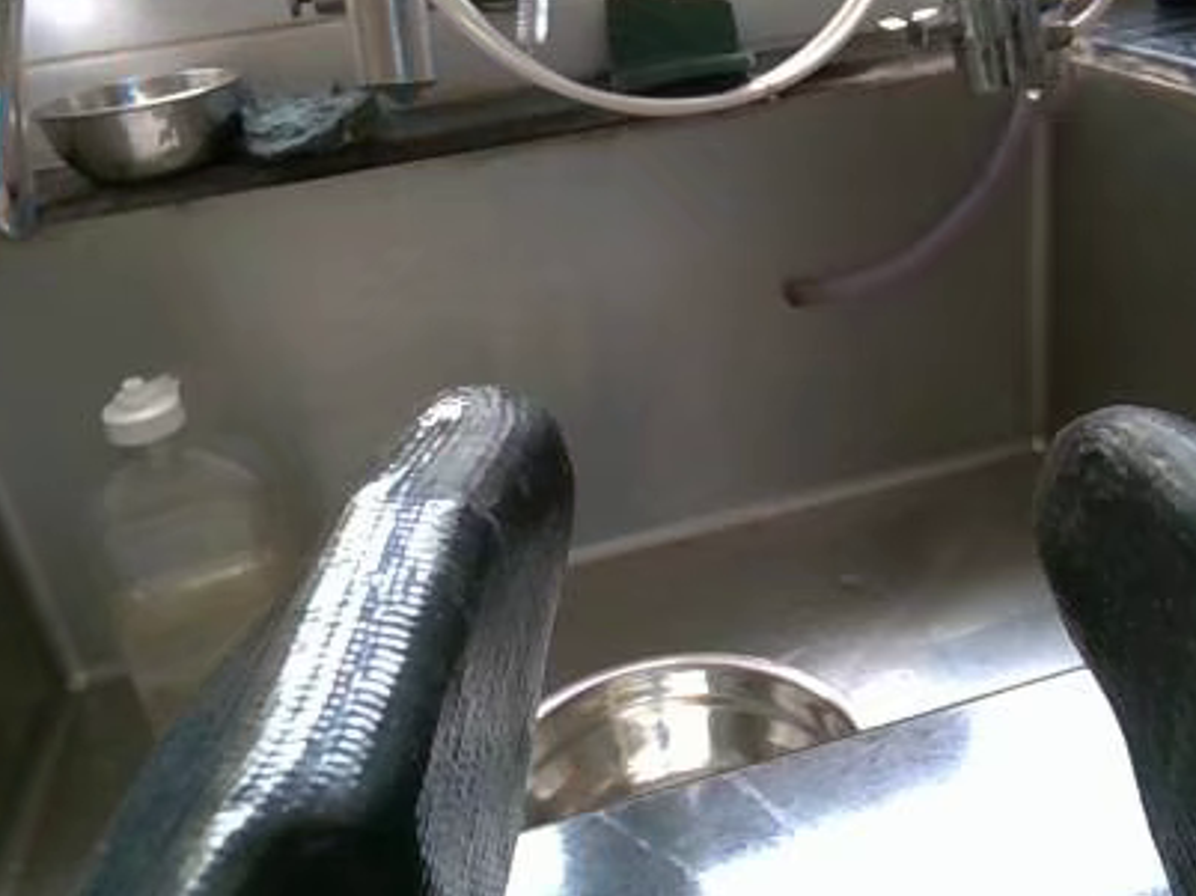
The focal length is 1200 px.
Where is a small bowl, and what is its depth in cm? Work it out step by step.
Position in the image: (138, 129)
Opposite edges: (58, 149), (242, 102)
Apparent size = sqrt((242 - 58)**2 + (149 - 102)**2) = 190 px
Real size ~ 7.6 cm
Distance = focal length * real size / apparent size = 1200 * 7.6 / 190 = 48.0 cm
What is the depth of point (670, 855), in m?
0.143
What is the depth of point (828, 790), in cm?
15.0
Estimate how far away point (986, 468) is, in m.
0.664
